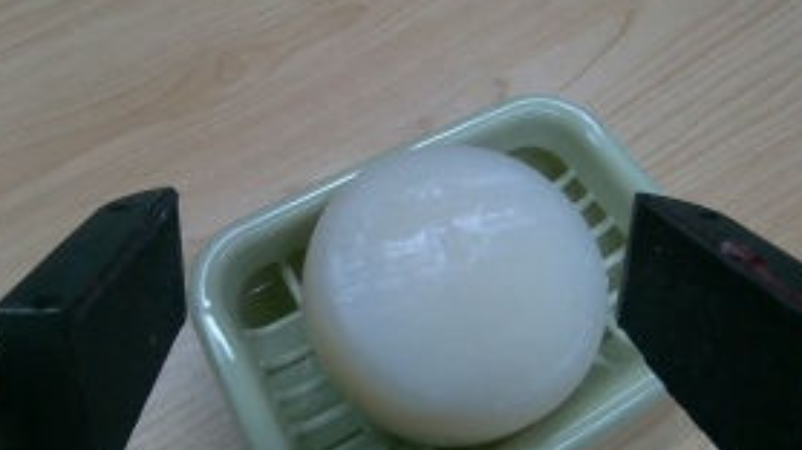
Q1. How wide do my fingers need to spread to hold the round white soap-like ball at column 457, row 284 (cm)? Answer in a sentence.
A1. To grasp the round white soap-like ball at column 457, row 284, the gripper must open about 6.4cm.

Q2. Give me the range from the camera to the round white soap-like ball at column 457, row 284. (in cm) Answer in a sentence.
A2. Seen from the camera, the round white soap-like ball at column 457, row 284 lies at a depth of 12.9cm.

